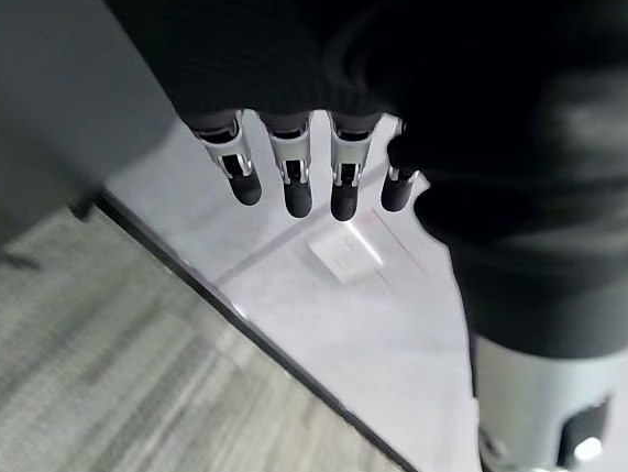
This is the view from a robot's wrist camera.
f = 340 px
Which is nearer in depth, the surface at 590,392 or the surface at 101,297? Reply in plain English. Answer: The surface at 590,392 is in front.
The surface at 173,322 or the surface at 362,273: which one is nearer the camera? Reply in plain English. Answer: Looks like the surface at 362,273.
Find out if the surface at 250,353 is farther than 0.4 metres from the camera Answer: Yes
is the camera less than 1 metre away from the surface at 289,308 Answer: Yes
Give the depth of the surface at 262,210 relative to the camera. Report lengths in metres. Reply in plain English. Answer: About 0.596 metres from the camera.
